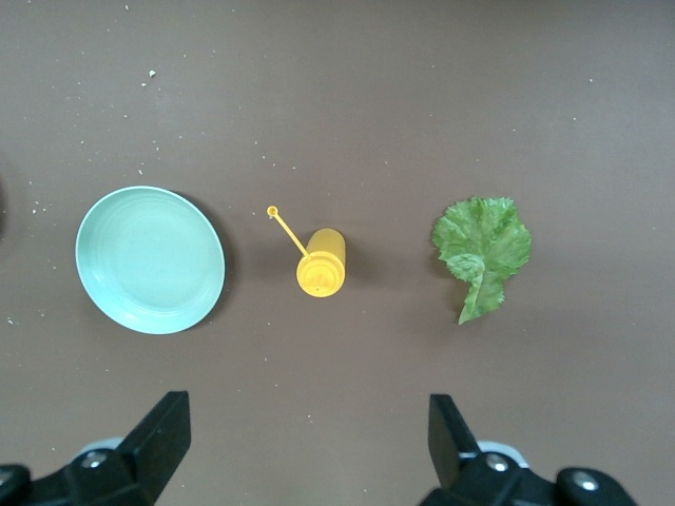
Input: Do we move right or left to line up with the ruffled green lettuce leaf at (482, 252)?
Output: Right.
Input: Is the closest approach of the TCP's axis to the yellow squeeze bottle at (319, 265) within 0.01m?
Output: No.
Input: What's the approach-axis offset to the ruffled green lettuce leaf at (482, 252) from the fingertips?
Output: Roughly 36.3cm.
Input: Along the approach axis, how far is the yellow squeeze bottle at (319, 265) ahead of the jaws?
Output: Roughly 23.3cm.
